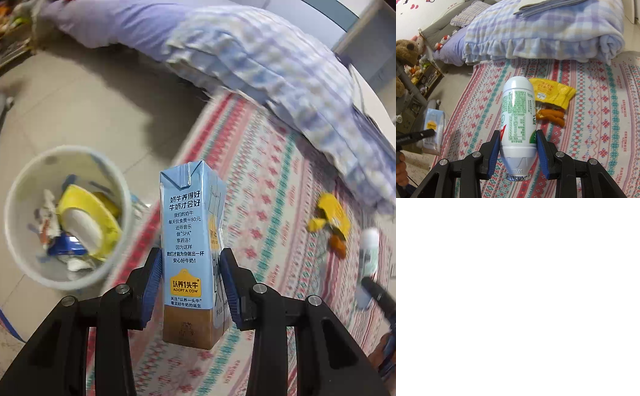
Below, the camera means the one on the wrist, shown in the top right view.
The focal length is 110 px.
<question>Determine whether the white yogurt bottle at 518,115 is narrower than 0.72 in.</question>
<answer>nope</answer>
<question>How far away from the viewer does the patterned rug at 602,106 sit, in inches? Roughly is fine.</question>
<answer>7 in</answer>
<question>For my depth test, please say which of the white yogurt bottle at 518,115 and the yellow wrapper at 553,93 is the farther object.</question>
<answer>the yellow wrapper</answer>
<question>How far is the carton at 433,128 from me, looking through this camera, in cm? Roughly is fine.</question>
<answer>22 cm</answer>
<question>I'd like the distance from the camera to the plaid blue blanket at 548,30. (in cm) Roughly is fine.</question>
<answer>21 cm</answer>
